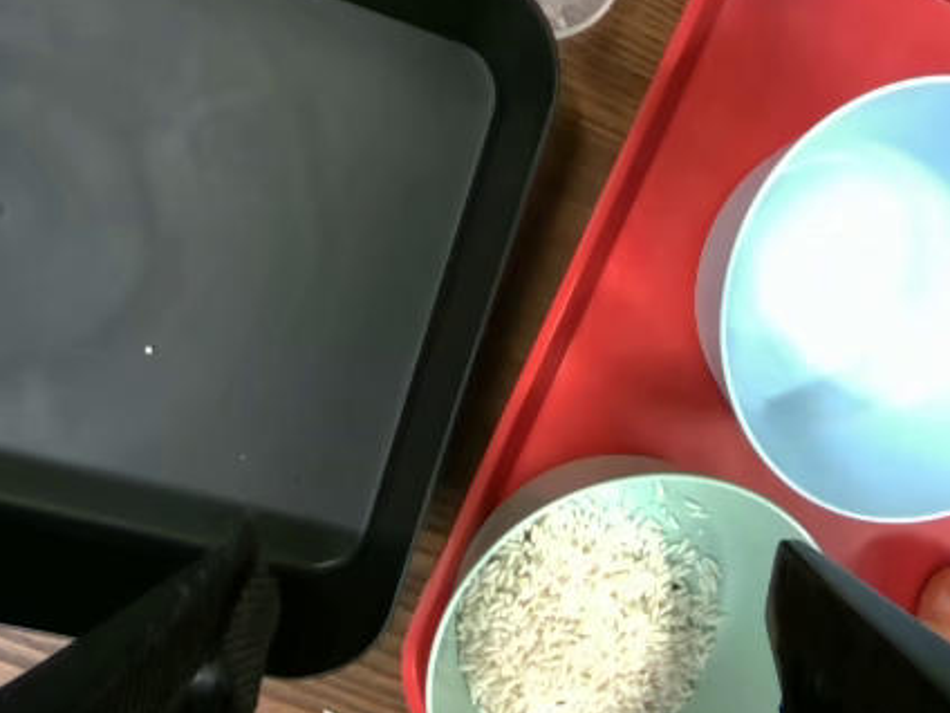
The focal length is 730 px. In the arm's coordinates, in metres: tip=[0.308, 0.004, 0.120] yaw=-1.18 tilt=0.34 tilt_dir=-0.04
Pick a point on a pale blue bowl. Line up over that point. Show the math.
Pale blue bowl: at (910, 299)
Spot straight below the gripper: (465, 399)
Offset right in the picture ≈ 0.151 m
Offset up in the picture ≈ 0.020 m
Picture right, in the arm's axes = (cos(yaw), sin(yaw)) = (cos(-1.18), sin(-1.18)) = (0.381, -0.925)
Picture up, in the arm's axes = (-sin(yaw), cos(yaw)) = (0.925, 0.381)
Move = offset right × picture right + offset up × picture up = 0.151 × (0.381, -0.925) + 0.020 × (0.925, 0.381) = (0.076, -0.132) m
Target = tip + move = (0.308, 0.004) + (0.076, -0.132) = (0.384, -0.128) m
Distance to move = √(0.076² + (-0.132)²) = 0.152 m
Already lined up (within 0.02 m)? 0.152 ≥ 0.02, so no
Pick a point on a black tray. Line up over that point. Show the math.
Black tray: at (173, 124)
Spot straight below the gripper: (465, 399)
Offset right in the picture ≈ -0.079 m
Offset up in the picture ≈ 0.070 m
Picture right, in the arm's axes = (cos(yaw), sin(yaw)) = (cos(-1.18), sin(-1.18)) = (0.381, -0.925)
Picture up, in the arm's axes = (-sin(yaw), cos(yaw)) = (0.925, 0.381)
Move = offset right × picture right + offset up × picture up = -0.079 × (0.381, -0.925) + 0.070 × (0.925, 0.381) = (0.035, 0.100) m
Target = tip + move = (0.308, 0.004) + (0.035, 0.100) = (0.343, 0.104) m
Distance to move = √(0.035² + 0.100²) = 0.106 m
Already lined up (within 0.02 m)? 0.106 ≥ 0.02, so no
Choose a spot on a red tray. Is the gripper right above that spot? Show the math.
Red tray: at (845, 3)
Spot straight below the gripper: (465, 399)
Offset right in the picture ≈ 0.120 m
Offset up in the picture ≈ 0.112 m
Picture right, in the arm's axes = (cos(yaw), sin(yaw)) = (cos(-1.18), sin(-1.18)) = (0.381, -0.925)
Picture up, in the arm's axes = (-sin(yaw), cos(yaw)) = (0.925, 0.381)
Move = offset right × picture right + offset up × picture up = 0.120 × (0.381, -0.925) + 0.112 × (0.925, 0.381) = (0.149, -0.068) m
Target = tip + move = (0.308, 0.004) + (0.149, -0.068) = (0.457, -0.064) m
Distance to move = √(0.149² + (-0.068)²) = 0.164 m
Lined up (within 0.02 m)? 0.164 ≥ 0.02, so no
